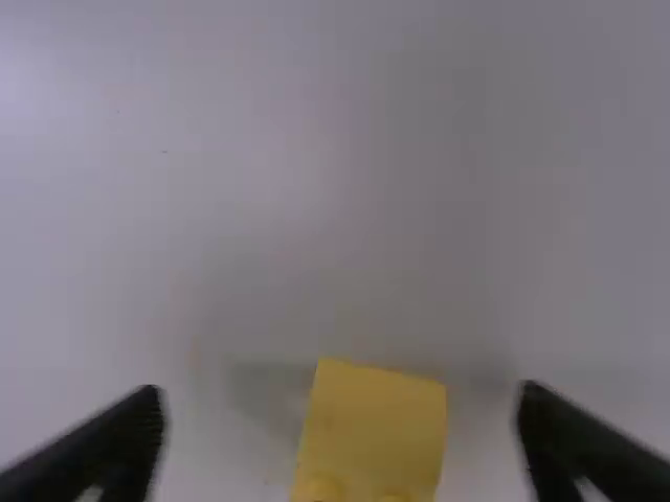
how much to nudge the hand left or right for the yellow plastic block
Right: 0.8 cm
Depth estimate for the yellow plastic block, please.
8.7 cm
